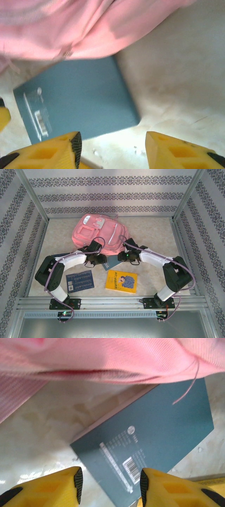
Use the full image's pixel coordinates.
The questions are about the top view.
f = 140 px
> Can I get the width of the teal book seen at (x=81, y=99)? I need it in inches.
3.5 in.
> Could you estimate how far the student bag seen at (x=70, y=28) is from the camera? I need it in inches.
3.8 in.
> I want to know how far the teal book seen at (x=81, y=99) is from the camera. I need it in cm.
14.8 cm.
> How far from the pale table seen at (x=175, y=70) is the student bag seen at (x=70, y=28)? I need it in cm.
9.6 cm.
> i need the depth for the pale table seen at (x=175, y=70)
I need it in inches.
5.0 in.
